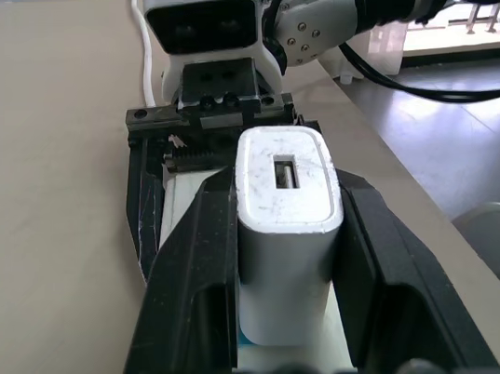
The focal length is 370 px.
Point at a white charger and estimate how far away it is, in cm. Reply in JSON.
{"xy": [287, 233], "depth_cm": 7.4}
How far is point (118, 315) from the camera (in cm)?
15.7
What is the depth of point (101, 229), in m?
0.195
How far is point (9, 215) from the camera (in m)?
0.207
